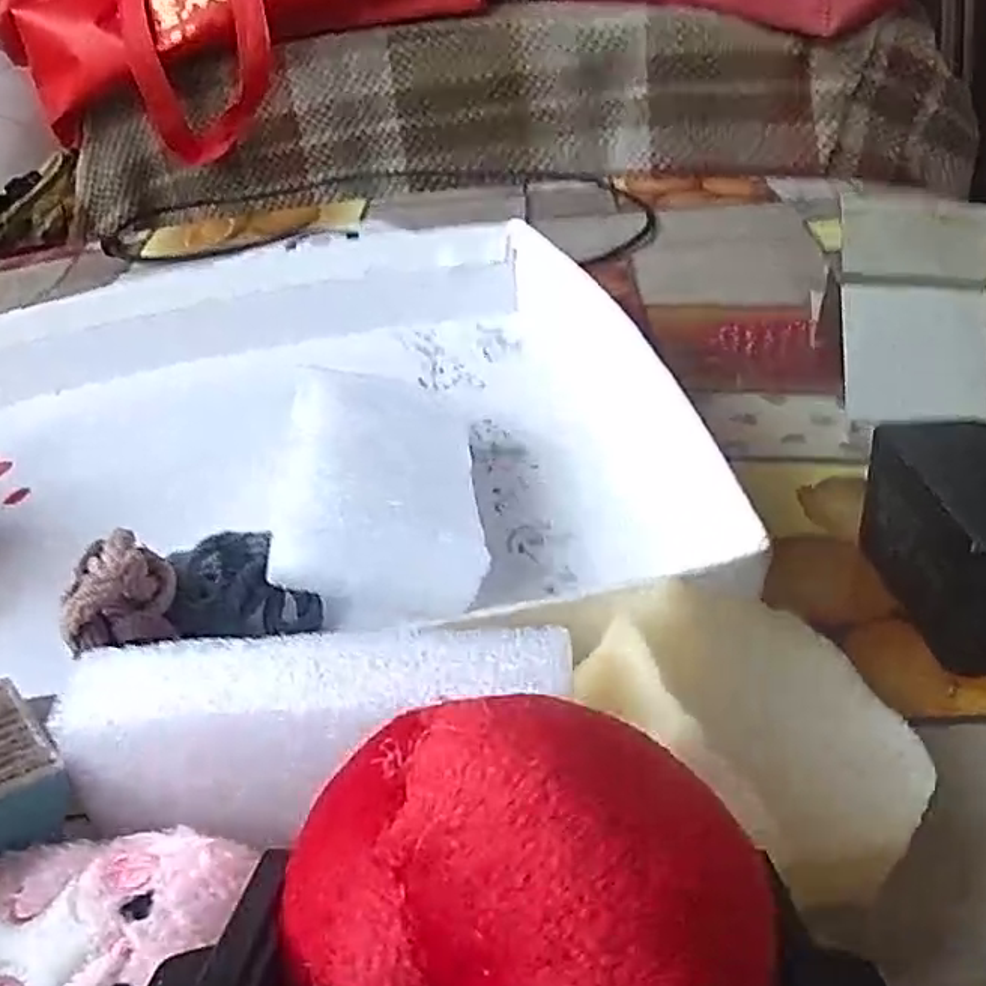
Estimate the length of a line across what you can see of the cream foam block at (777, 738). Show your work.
Physical size ≈ 6.1 cm
Opposite edges: (623, 599), (906, 854)
Apparent size = √((906 - 623)² + (854 - 599)²) = 381 px
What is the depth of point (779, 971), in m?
0.09
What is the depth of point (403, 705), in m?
0.14
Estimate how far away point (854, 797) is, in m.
0.13
